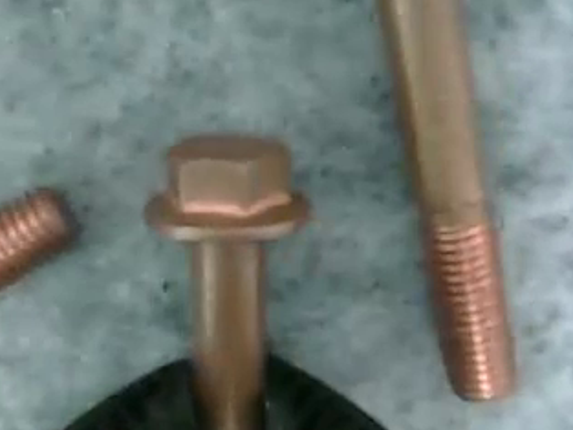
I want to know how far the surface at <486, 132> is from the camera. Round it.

about 11 cm

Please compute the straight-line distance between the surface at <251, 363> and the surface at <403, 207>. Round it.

about 3 cm

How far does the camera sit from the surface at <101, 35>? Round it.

about 11 cm

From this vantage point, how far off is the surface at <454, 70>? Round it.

about 10 cm

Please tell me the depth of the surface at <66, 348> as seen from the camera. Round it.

about 12 cm

